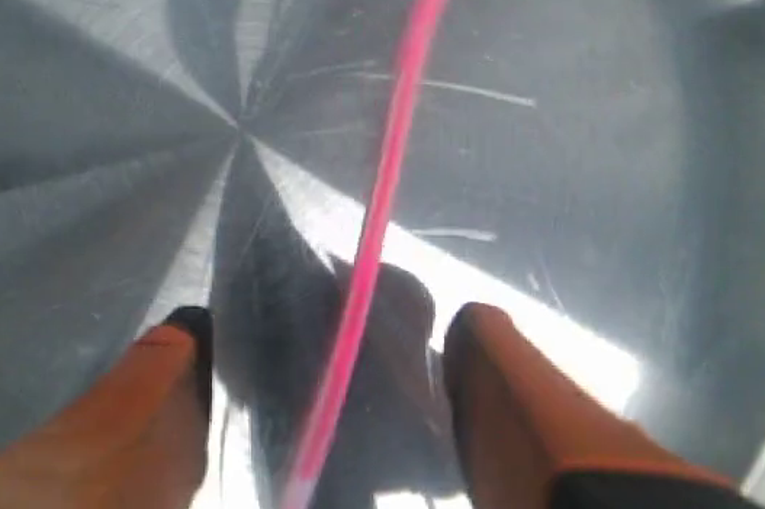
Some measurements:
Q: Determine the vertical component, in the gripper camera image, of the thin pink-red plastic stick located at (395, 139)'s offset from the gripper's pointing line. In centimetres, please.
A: Relative to where the jaws point in the wrist view, the thin pink-red plastic stick located at (395, 139) is 2.1 cm up.
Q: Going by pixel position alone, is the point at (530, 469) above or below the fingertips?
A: In the photo, the point at (530, 469) is below the fingertips.
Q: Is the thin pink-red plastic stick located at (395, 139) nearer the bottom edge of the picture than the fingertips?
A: No.
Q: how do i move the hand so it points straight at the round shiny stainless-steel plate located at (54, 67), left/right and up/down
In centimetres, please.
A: Relative to where the gripper currently aims, the round shiny stainless-steel plate located at (54, 67) lies 6.1 cm left and 3.8 cm up.
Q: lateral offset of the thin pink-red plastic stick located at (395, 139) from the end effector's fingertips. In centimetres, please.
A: Centering the tool tip on the thin pink-red plastic stick located at (395, 139) calls for a sideways translation of 1.4 cm right.
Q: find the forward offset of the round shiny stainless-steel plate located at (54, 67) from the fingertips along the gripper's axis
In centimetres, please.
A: Depth-wise, along the approach, the round shiny stainless-steel plate located at (54, 67) lies in front of the fingers by 5.3 cm.
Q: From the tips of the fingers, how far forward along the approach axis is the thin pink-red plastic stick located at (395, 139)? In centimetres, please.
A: Along the tool axis, the thin pink-red plastic stick located at (395, 139) sits beyond the tool tip by 5.4 cm.
